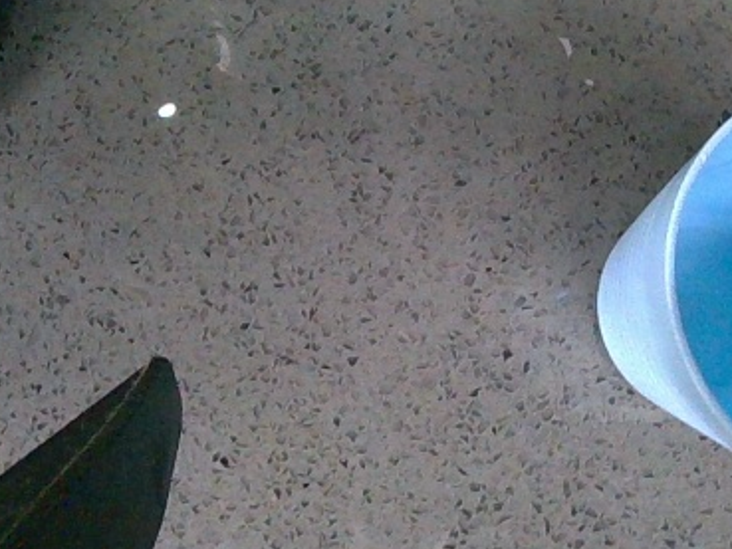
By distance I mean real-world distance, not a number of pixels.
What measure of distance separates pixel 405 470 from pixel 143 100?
12.4 cm

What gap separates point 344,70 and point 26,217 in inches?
3.76

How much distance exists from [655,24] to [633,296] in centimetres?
11.0

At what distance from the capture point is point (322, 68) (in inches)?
8.85

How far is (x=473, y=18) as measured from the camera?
227 mm

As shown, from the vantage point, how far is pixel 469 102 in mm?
224

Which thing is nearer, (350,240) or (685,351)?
(685,351)

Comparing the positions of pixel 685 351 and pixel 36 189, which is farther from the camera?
pixel 36 189

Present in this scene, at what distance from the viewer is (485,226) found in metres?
0.218

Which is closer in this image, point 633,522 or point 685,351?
point 685,351

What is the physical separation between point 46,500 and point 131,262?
14.7 centimetres

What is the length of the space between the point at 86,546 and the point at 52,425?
140 millimetres

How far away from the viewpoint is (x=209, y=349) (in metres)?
0.214

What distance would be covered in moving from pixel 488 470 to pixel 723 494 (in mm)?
63

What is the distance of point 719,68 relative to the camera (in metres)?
0.225

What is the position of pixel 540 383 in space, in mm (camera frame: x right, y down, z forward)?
(47, 29, 212)

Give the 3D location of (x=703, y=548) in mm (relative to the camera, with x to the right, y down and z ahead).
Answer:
(89, 72, 206)

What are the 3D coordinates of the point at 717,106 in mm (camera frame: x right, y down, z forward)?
(103, -50, 224)

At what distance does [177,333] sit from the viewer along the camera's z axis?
214mm

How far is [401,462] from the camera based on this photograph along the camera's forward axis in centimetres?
20.9

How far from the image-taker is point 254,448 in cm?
21.0
